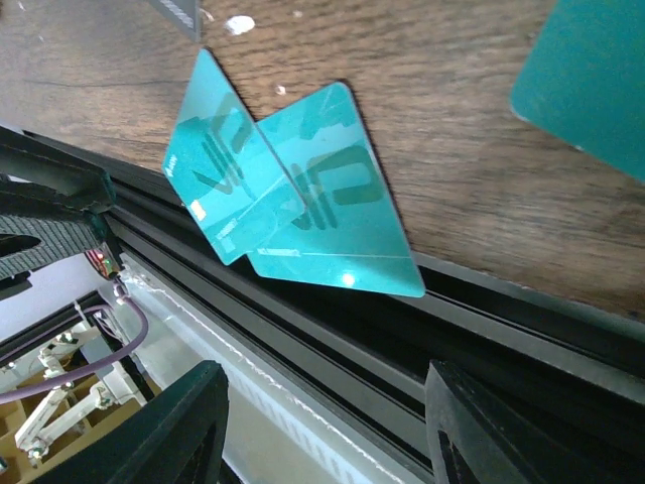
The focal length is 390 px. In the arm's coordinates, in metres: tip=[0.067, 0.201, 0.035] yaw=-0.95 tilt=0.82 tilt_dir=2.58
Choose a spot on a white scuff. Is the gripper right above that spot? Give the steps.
White scuff: at (238, 24)
Spot straight below the gripper: (408, 308)
Error right in the picture ≈ -0.056 m
Error up in the picture ≈ 0.066 m
Picture right, in the arm's axes = (cos(yaw), sin(yaw)) = (cos(-0.95), sin(-0.95)) = (0.582, -0.813)
Picture up, in the arm's axes = (-sin(yaw), cos(yaw)) = (0.813, 0.582)
Move = error right × picture right + error up × picture up = -0.056 × (0.582, -0.813) + 0.066 × (0.813, 0.582) = (0.021, 0.084) m
Goal = tip + move = (0.067, 0.201) + (0.021, 0.084) = (0.088, 0.285) m
Length of the move = √(0.021² + 0.084²) = 0.087 m
Lined up (within 0.02 m)? 0.087 ≥ 0.02, so no
